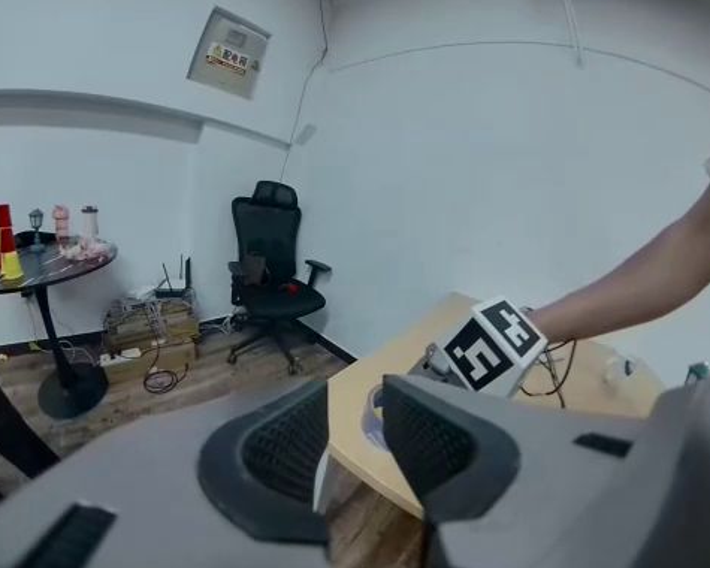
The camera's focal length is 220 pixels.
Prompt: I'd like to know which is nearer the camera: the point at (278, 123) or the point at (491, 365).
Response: the point at (491, 365)

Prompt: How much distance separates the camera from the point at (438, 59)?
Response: 90 cm

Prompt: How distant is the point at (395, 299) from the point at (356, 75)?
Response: 161 cm

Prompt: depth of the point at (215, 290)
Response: 153 cm

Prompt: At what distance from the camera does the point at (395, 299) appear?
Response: 133 cm

